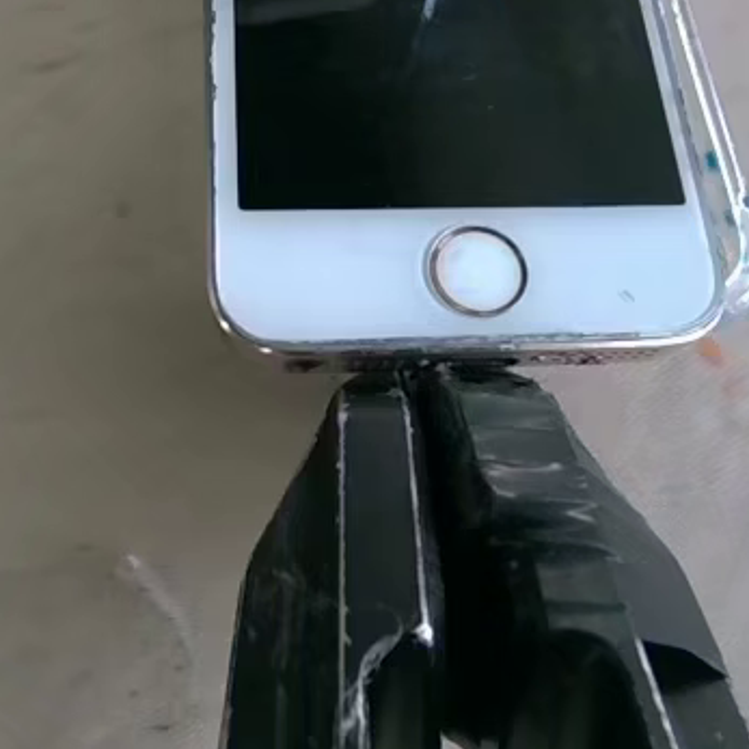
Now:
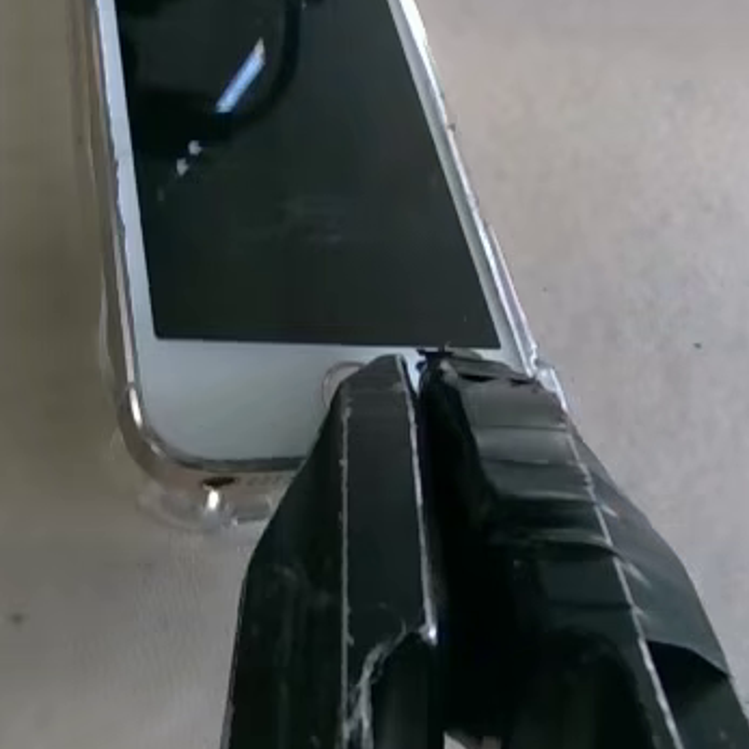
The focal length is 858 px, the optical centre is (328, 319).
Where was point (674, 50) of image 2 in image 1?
out of view
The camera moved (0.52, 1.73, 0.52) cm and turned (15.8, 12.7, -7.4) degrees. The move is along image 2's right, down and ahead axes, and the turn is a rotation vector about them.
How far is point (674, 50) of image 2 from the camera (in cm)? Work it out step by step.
Same point in image 1: out of view, so can't triangulate
Depth ≈ 17.7 cm
